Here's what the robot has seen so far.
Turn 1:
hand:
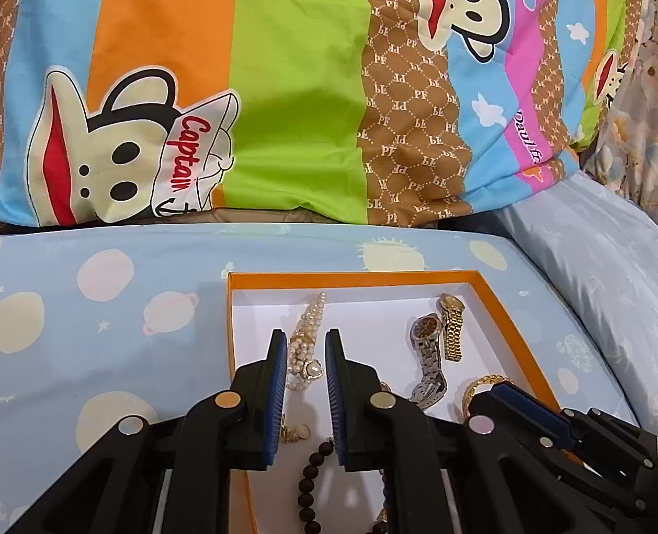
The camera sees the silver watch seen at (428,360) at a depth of 21.1 centimetres.
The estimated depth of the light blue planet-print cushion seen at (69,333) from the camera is 15.4 centimetres.
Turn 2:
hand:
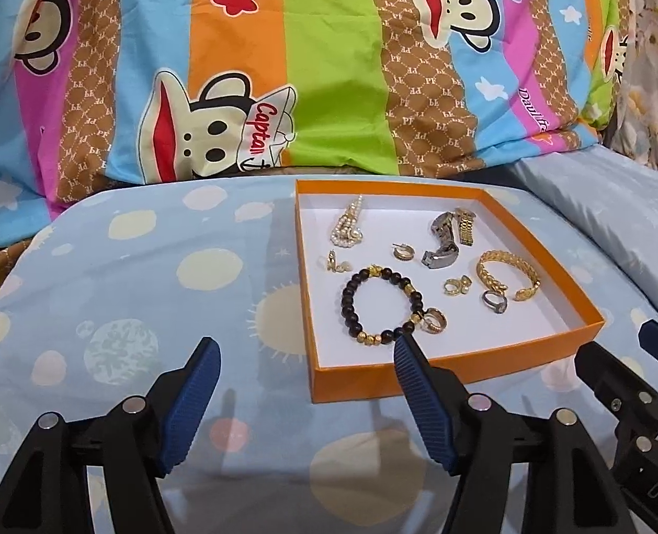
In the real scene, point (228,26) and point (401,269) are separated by 38.4 centimetres, point to point.
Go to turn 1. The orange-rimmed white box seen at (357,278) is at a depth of 22.4 centimetres.
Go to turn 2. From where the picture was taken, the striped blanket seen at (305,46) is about 36.9 centimetres away.
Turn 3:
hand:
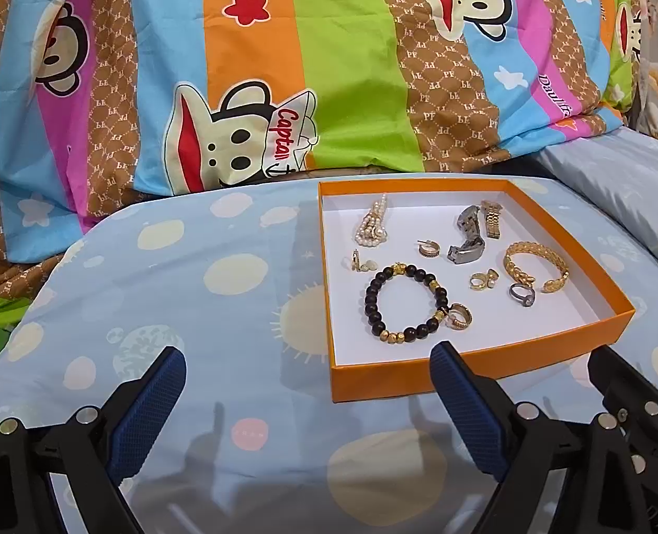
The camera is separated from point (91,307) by 20.8 centimetres.
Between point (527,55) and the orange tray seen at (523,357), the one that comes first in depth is the orange tray seen at (523,357).
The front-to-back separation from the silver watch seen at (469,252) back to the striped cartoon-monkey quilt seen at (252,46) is 12.0 centimetres.
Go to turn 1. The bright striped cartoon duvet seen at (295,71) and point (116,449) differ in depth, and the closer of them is point (116,449).
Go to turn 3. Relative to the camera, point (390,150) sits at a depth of 40.4 centimetres.
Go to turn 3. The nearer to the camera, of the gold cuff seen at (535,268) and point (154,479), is point (154,479).
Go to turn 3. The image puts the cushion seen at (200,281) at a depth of 23.3 centimetres.
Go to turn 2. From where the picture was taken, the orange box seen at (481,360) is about 14.9 centimetres away.
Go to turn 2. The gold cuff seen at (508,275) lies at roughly 25.0 centimetres from the camera.
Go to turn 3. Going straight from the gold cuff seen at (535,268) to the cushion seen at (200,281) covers 27.1 centimetres.
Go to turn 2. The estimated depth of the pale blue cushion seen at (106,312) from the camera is 18.2 centimetres.
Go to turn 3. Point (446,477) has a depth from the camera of 11.7 centimetres.
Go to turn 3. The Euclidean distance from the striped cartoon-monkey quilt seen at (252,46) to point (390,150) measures 24.0 centimetres.
